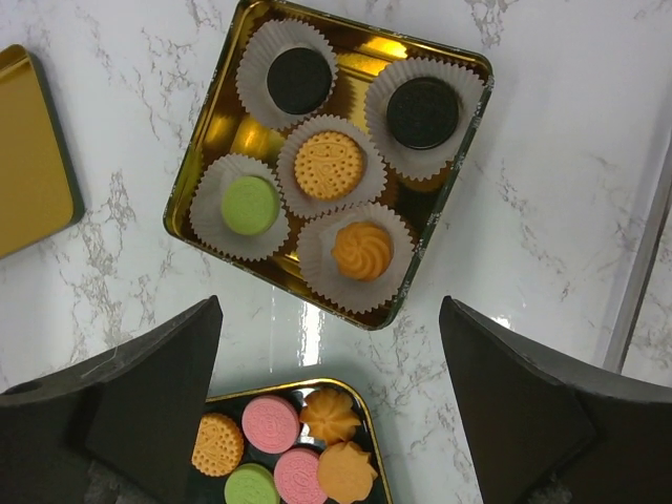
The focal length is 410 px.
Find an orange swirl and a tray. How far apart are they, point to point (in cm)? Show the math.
Orange swirl: at (362, 247), depth: about 27.8 cm
Tray: at (225, 130), depth: about 30.0 cm
Gap in the image plane: about 13.1 cm
Depth gap = 30.0 - 27.8 = 2.2 cm
Distance = sqrt(gap in the image plane^2 + depth gap^2) = sqrt(13.1^2 + 2.2^2) = 13.3 cm
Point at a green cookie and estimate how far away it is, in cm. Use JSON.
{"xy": [250, 202], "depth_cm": 30.6}
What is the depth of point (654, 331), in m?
0.249
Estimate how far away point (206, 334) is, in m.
0.132
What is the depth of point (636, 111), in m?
0.251
